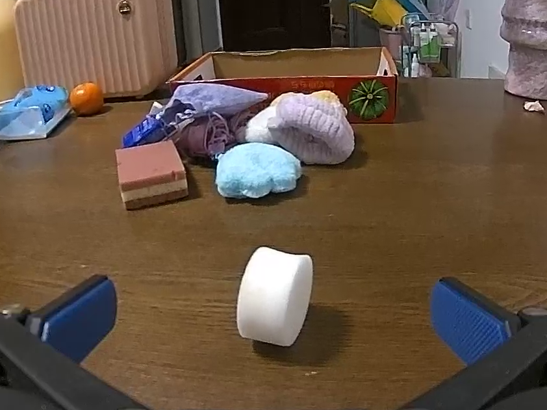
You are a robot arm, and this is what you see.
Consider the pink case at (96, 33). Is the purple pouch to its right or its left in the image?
Right.
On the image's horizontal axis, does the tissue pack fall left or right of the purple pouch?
Left.
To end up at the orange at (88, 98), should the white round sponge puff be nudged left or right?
Left.
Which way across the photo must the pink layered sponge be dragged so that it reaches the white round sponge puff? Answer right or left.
Right.
